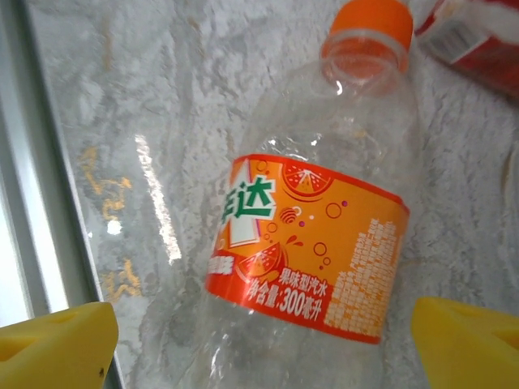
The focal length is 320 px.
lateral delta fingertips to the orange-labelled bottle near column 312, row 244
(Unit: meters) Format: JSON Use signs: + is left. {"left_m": -0.012}
